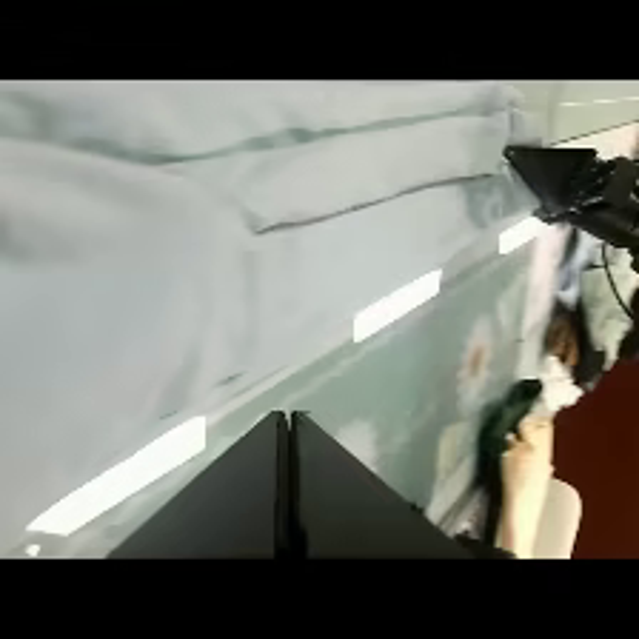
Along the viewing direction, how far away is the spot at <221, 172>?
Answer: Roughly 35.1 cm.
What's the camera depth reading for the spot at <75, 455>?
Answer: Maybe 31.0 cm.
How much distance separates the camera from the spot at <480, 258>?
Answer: Close to 71.4 cm.
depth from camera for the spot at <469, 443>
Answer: The depth is 81.6 cm.
